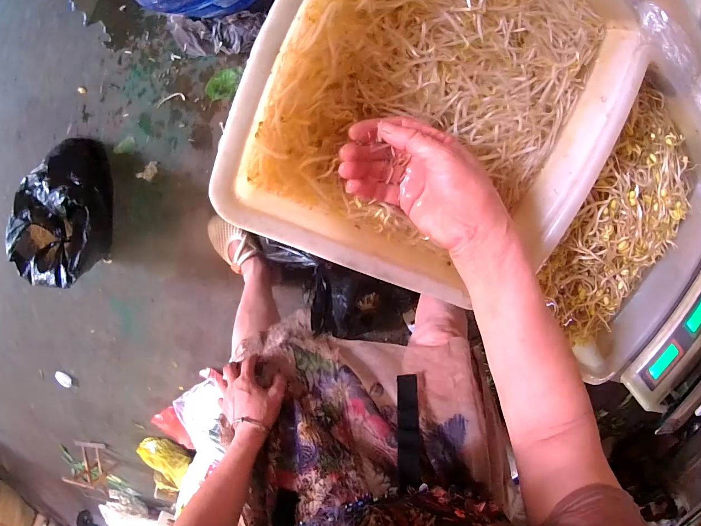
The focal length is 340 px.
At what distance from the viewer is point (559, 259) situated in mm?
341

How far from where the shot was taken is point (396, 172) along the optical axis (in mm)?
294

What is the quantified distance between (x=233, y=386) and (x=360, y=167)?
37.3 centimetres

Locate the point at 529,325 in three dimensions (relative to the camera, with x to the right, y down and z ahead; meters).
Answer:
(0.148, 0.049, 0.248)

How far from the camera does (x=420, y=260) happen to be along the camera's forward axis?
33.7 centimetres

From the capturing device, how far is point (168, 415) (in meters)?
1.107

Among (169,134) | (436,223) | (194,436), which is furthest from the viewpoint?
(194,436)

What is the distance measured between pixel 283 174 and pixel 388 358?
37.6 cm

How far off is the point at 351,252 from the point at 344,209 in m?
0.047

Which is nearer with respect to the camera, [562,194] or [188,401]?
[562,194]

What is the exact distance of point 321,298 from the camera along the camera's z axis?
0.648m

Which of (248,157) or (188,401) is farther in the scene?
(188,401)

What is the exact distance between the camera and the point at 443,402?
1.489 feet

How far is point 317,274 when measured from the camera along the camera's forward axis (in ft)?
2.218

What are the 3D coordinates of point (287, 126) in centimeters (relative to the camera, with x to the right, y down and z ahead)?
(-5.2, -11.6, 26.7)

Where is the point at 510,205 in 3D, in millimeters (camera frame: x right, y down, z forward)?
(170, -63, 329)

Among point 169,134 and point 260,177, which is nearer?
point 260,177

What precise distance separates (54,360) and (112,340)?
41.5 cm

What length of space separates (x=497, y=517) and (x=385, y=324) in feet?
2.753

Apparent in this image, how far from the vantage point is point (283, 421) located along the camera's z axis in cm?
45.1

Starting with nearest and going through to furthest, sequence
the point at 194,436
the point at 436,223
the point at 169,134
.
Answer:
the point at 436,223 → the point at 169,134 → the point at 194,436

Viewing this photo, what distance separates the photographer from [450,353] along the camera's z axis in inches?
18.64

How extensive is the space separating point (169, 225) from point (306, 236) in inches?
27.41
